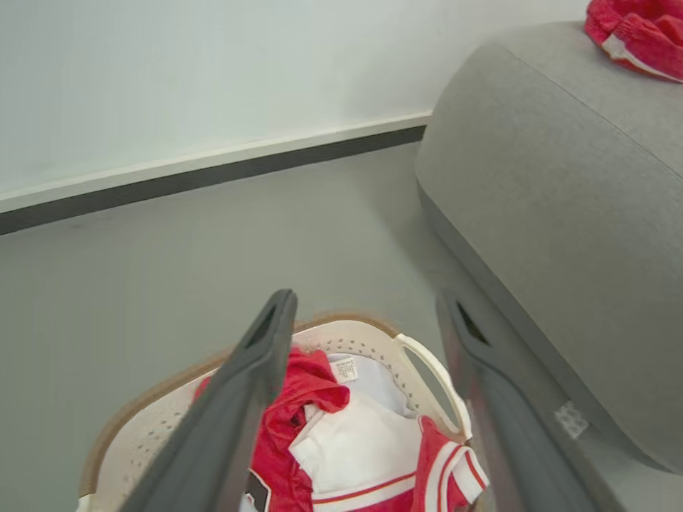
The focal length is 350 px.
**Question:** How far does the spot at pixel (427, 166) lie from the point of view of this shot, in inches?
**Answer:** 21.4 in

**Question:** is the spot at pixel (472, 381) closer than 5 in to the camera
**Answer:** yes

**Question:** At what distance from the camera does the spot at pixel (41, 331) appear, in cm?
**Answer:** 47.0 cm

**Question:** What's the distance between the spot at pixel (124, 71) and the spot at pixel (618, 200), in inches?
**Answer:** 23.9 in

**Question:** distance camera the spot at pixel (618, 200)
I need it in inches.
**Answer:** 12.5 in

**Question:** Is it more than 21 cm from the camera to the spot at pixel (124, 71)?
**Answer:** yes

